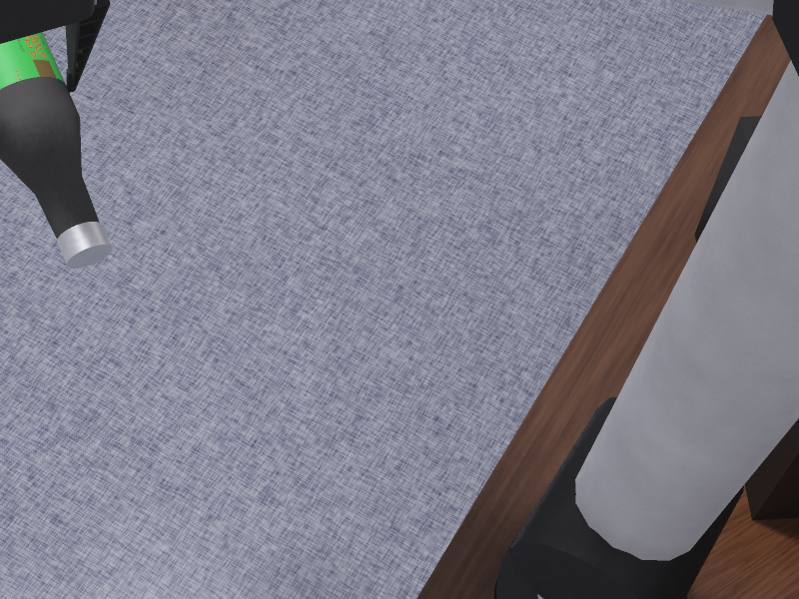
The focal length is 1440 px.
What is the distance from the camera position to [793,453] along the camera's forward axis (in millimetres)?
1004

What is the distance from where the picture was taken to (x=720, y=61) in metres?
2.295

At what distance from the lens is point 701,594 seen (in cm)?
108.2

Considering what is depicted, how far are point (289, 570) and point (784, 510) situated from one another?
35.83 inches

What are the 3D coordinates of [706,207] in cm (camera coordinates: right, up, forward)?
(25.5, 7.7, 119.4)

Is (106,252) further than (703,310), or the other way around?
(106,252)

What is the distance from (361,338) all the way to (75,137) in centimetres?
113.8

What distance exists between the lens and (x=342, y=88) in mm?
2250

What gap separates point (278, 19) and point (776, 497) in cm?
146.0

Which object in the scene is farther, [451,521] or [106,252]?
[451,521]

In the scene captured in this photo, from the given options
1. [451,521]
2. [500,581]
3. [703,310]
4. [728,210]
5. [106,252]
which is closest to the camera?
[728,210]

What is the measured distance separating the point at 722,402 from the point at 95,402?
1.449 m

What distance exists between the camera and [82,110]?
87.31 inches

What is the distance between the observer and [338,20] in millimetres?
2316

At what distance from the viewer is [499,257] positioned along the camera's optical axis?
210.9 cm

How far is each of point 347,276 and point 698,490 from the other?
137.2cm

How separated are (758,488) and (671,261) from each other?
0.225 m

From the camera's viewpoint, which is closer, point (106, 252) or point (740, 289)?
point (740, 289)

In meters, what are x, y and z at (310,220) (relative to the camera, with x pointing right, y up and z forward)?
(-0.133, 0.118, 2.131)

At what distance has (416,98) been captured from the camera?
224.4cm

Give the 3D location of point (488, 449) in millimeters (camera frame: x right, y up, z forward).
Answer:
(122, -205, 1960)

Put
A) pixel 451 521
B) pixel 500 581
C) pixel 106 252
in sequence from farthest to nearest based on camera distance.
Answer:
1. pixel 451 521
2. pixel 500 581
3. pixel 106 252

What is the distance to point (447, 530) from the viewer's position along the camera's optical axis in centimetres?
190.3
